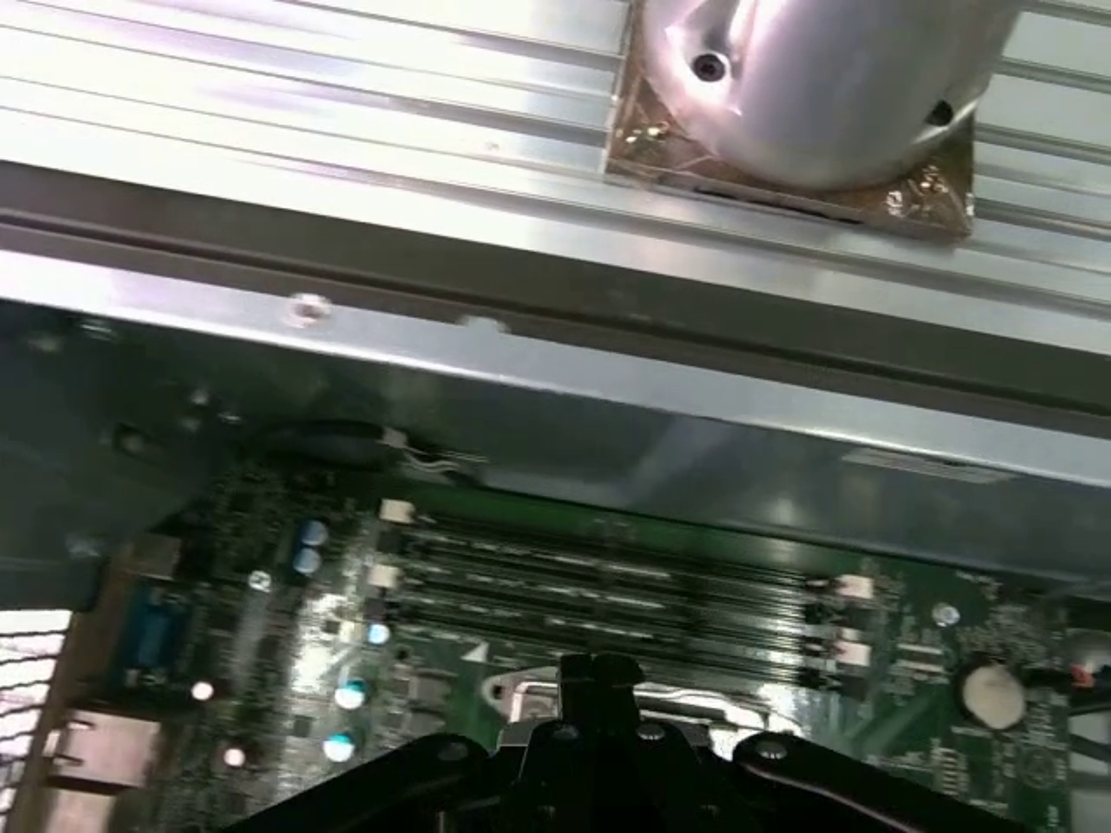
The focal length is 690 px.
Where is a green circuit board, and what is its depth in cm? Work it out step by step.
Location: (410, 597)
Edges: (181, 645), (1059, 648)
Span in pixels = √((1059 − 181)² + (648 − 645)²) = 878 px
True span ≈ 29.1 cm
Distance from the camera = focal length × true span ÷ span in pixels = 690 × 29.1 ÷ 878 = 22.9 cm
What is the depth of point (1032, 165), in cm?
30.9
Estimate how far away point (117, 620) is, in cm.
20.1
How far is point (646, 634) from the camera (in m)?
0.224
